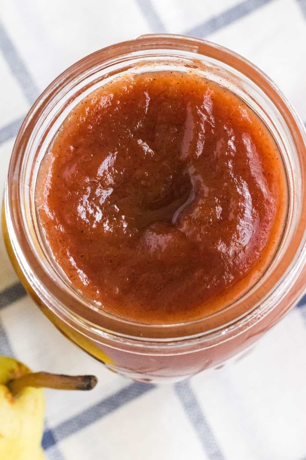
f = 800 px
Using depth, how far is the pear stem at pixel (52,382) from the surface at (187,138) in centimetres? Answer: 9.5
Using depth, how far is the surface at (228,149) from the surface at (188,278) in centimetres? Answer: 4.0
depth from camera for the pear stem
Answer in centimetres. Answer: 26.8
The surface at (262,30) further away than the surface at (187,138)? Write 1 for yes and 0 for no. Answer: 1
